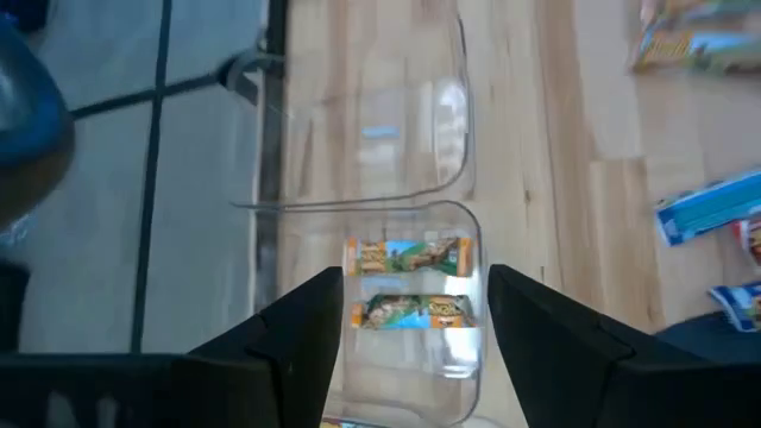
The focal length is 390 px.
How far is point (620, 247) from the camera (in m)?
0.35
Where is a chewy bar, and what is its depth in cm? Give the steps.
Pixel: (706, 208)
Edge pixels: (705, 188), (719, 226)
Span in pixels = √((719 − 705)² + (226 − 188)²) = 40 px
Real span ≈ 3.3 cm
Depth = focal length × real span / span in pixels = 390 × 3.3 / 40 = 32.2 cm
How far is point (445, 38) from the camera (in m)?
0.45
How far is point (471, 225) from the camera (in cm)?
40.3
